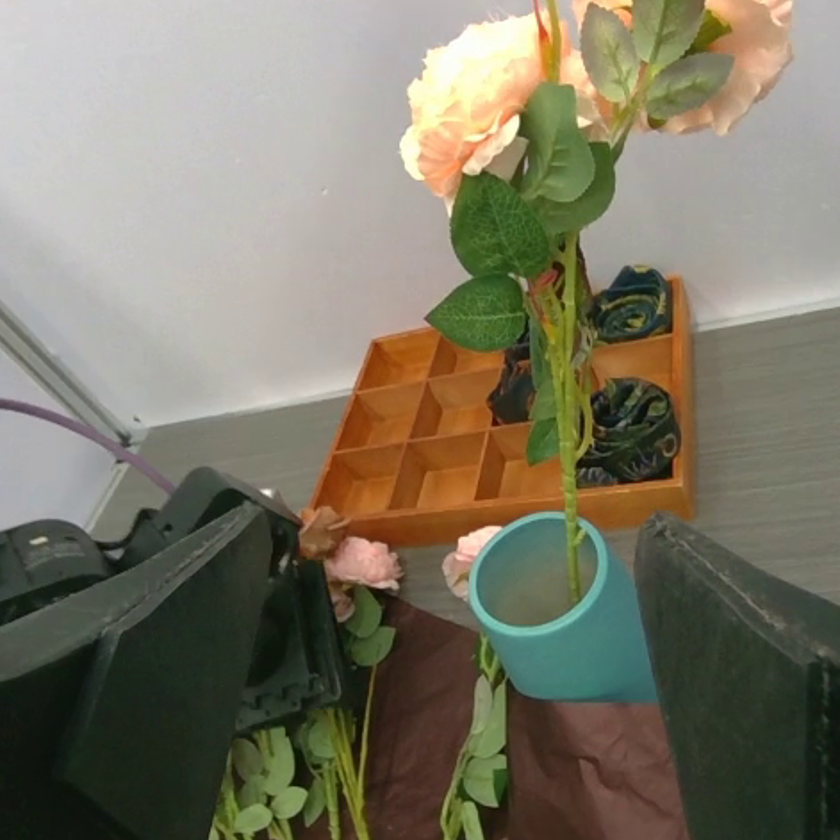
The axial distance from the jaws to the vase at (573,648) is 7 cm.
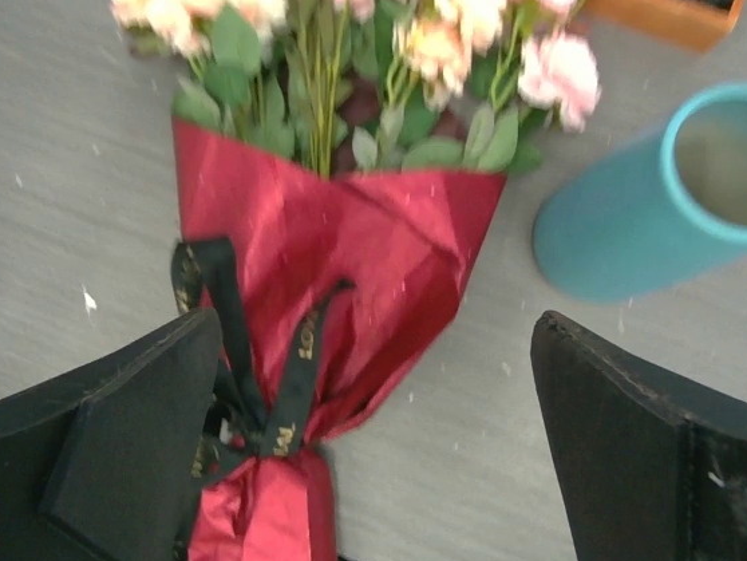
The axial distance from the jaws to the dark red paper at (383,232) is 19 cm.
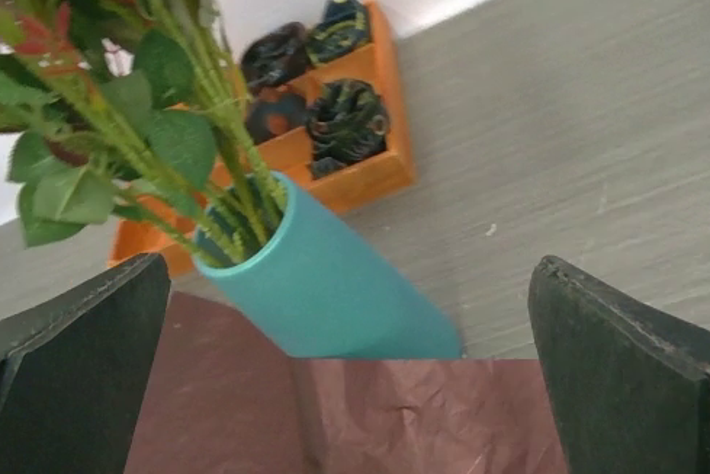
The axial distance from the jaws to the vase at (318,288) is 10 cm.
